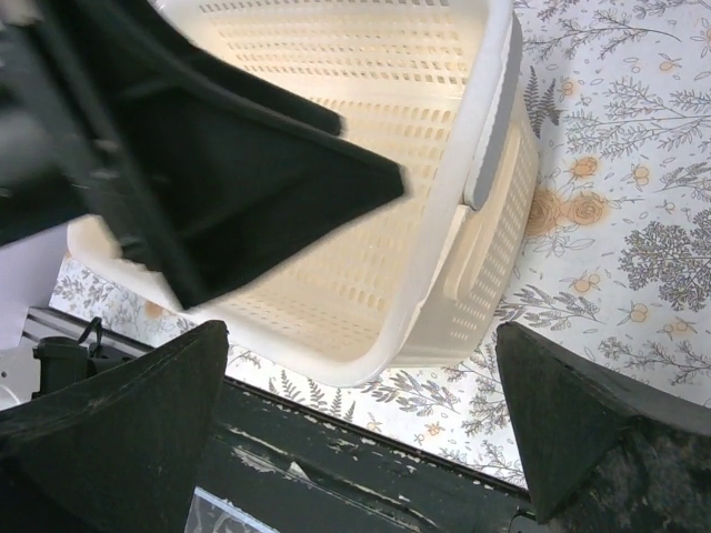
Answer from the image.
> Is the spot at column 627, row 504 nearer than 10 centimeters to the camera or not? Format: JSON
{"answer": true}
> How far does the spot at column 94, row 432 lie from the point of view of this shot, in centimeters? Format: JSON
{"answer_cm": 7.7}
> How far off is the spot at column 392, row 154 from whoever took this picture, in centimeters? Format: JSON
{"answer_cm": 42.2}
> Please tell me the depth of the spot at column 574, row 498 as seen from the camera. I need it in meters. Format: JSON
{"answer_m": 0.093}
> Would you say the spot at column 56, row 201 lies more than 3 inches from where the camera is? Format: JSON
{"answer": true}
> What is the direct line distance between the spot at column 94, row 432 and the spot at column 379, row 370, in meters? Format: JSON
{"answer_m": 0.190}
